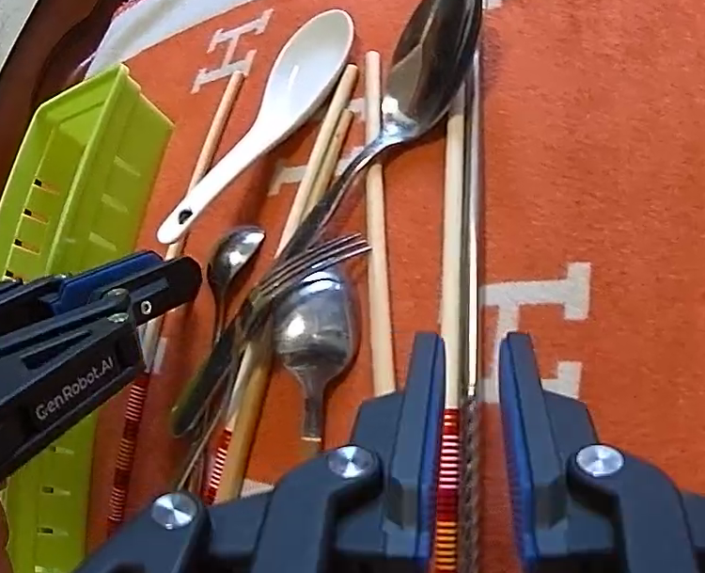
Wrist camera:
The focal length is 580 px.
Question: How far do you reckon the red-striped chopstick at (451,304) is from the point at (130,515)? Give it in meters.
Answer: 0.173 m

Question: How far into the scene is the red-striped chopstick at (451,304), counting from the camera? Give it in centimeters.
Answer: 16.5 cm

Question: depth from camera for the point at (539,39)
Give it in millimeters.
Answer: 178 mm

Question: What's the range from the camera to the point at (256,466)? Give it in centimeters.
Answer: 19.5 cm

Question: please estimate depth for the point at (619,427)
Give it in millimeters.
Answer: 131 mm

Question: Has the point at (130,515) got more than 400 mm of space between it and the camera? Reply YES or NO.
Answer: NO

